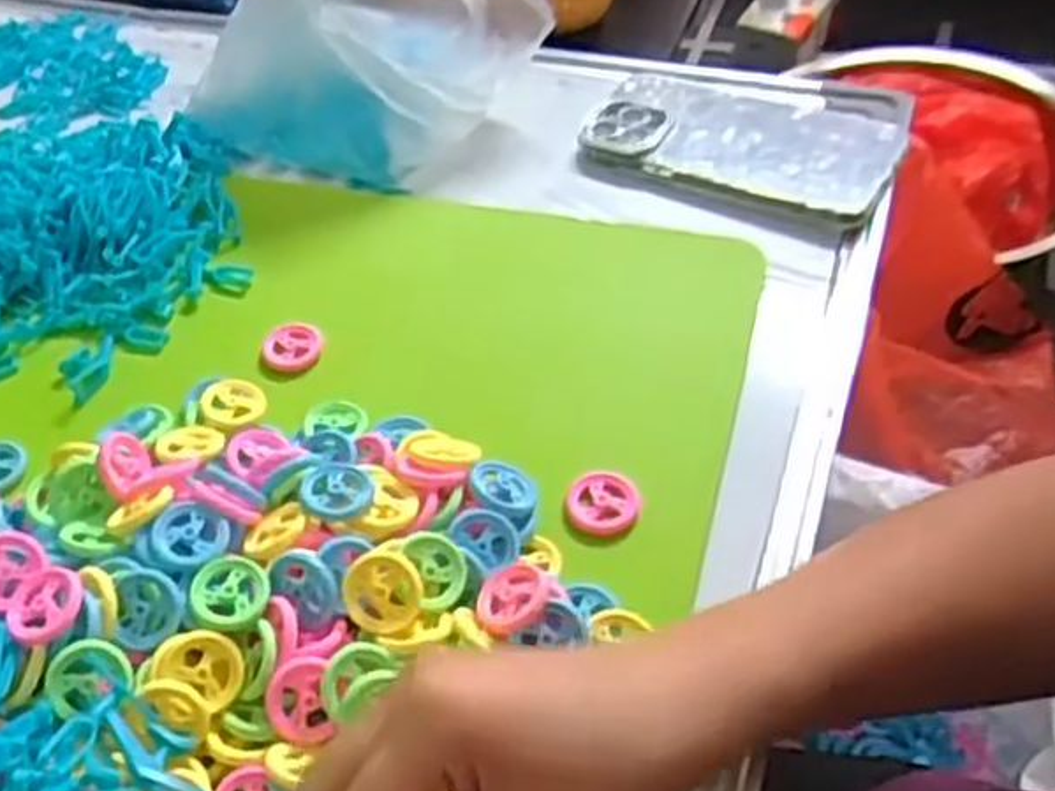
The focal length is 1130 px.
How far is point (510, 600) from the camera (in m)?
0.428
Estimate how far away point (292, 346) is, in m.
0.558
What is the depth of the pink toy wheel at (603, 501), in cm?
47.5
